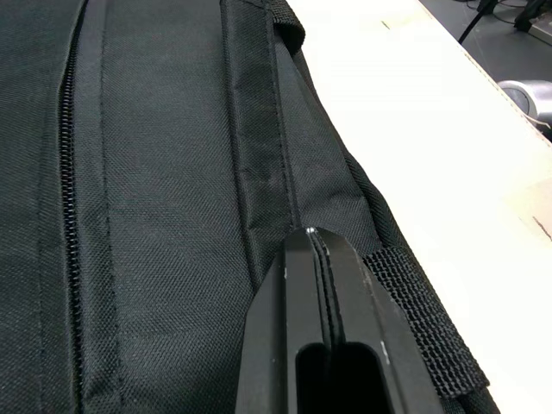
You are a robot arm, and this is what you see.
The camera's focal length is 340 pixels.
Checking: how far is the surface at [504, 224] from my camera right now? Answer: Approximately 13.6 cm.
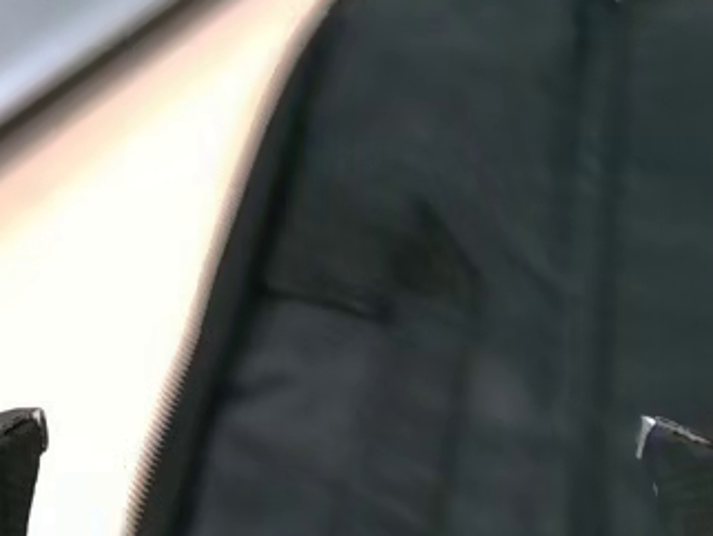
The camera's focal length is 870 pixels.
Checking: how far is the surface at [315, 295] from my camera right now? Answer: Approximately 21.6 cm.
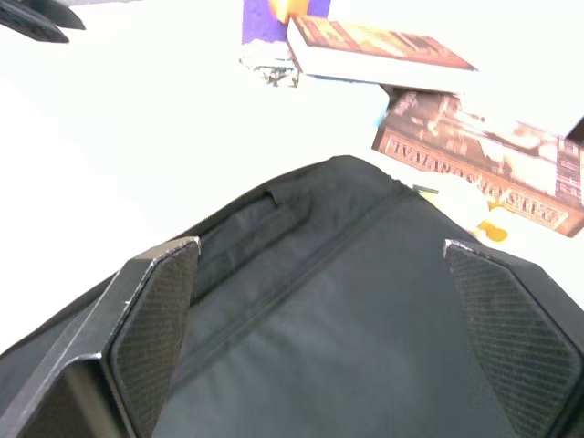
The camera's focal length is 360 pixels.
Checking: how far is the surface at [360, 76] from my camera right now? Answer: Approximately 49.1 cm.
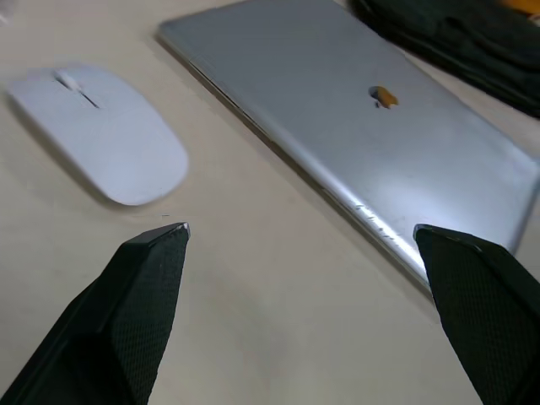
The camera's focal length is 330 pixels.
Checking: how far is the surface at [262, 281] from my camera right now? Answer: Approximately 16.6 cm.
